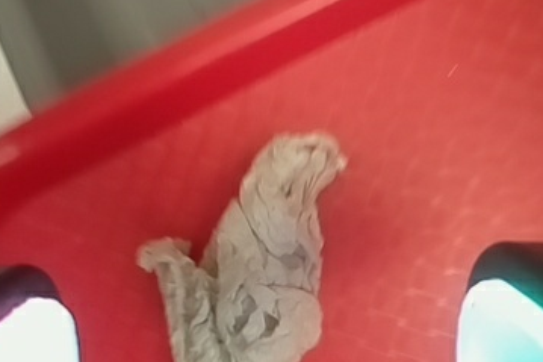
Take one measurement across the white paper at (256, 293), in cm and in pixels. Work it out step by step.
Actual size ≈ 3.7 cm
Edge pixels: (156, 278), (319, 303)
Apparent size = √((319 - 156)² + (303 - 278)²) = 165 px
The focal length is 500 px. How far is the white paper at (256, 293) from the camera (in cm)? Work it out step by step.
Distance = focal length · actual size / apparent size = 500 · 3.7 / 165 = 11.2 cm
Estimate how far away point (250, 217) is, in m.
0.114
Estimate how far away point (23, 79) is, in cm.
15.4
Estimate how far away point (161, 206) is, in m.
0.143
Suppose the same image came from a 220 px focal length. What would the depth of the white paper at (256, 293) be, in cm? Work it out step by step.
Distance = focal length · actual size / apparent size = 220 · 3.7 / 165 = 4.9 cm
